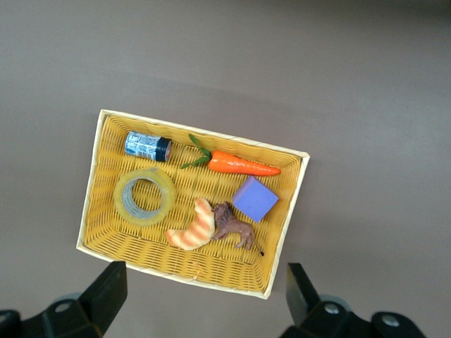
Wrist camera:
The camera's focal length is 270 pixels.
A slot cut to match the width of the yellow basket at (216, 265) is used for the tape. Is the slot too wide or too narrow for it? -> too wide
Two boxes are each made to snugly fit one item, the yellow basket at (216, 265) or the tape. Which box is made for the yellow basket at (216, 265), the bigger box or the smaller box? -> the bigger box
